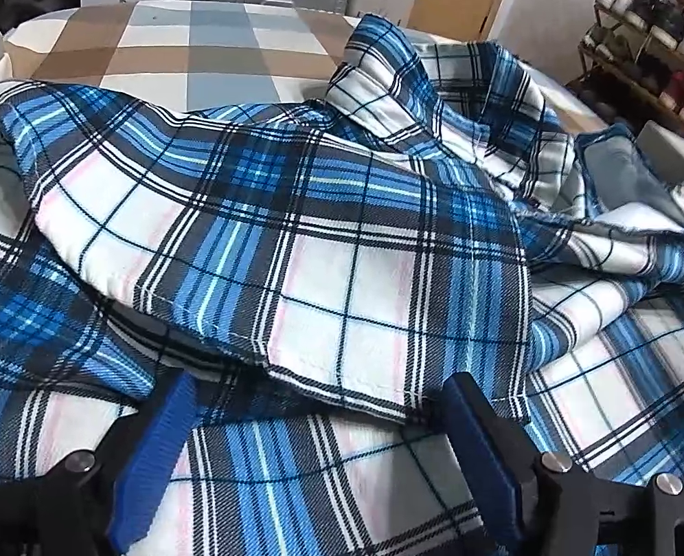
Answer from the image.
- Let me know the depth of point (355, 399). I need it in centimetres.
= 11.2
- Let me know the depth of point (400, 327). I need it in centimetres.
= 12.6
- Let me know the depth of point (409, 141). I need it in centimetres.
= 24.1
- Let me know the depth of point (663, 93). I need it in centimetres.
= 101.6
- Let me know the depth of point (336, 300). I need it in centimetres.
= 12.7
